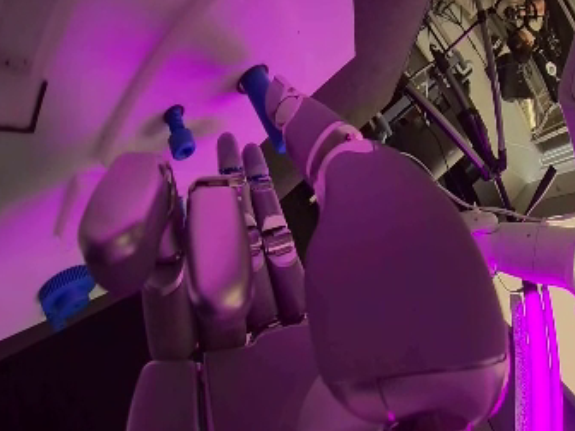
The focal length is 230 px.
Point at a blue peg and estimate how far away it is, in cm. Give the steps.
Position in the image: (178, 132)
Opposite edges: (170, 108), (187, 158)
Size in the image = √((187 - 170)² + (158 - 108)²) = 53 px
Actual size ≈ 2.5 cm
Depth = focal length × actual size / size in the image = 230 × 2.5 / 53 = 10.8 cm
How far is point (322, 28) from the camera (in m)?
0.155
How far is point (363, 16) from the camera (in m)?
0.181
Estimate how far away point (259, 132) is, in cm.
21.4
